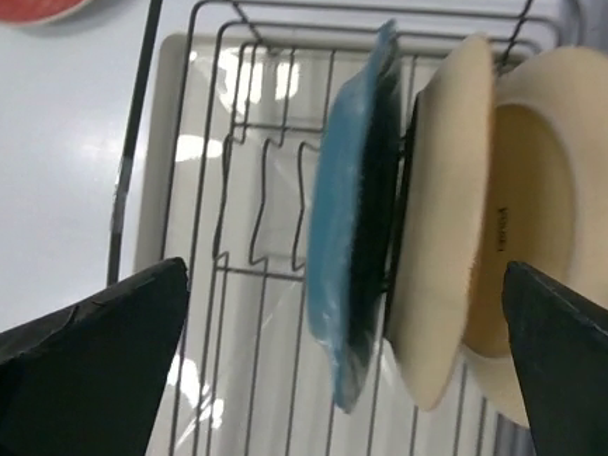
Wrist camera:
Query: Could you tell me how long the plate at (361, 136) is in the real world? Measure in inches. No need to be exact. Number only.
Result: 6
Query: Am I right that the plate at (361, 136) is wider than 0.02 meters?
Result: yep
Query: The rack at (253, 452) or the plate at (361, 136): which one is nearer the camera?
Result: plate
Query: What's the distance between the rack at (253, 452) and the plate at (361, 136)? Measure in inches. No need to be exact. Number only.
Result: 12
